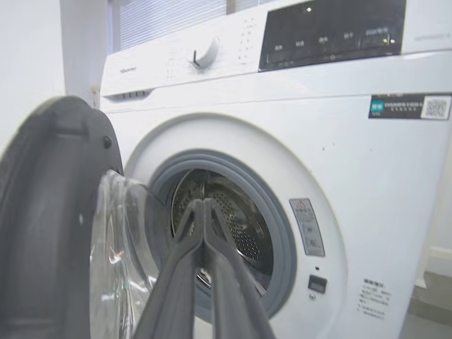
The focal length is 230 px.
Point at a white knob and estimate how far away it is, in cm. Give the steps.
Pixel: (205, 50)
Edge pixels: (194, 46), (216, 56)
Size in pixels = √((216 - 194)² + (56 - 46)²) = 24 px
True size ≈ 3.5 cm
Depth = focal length · true size / size in pixels = 230 · 3.5 / 24 = 33.5 cm
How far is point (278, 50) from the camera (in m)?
0.268
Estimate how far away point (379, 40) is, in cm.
21.3
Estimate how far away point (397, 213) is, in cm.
22.8
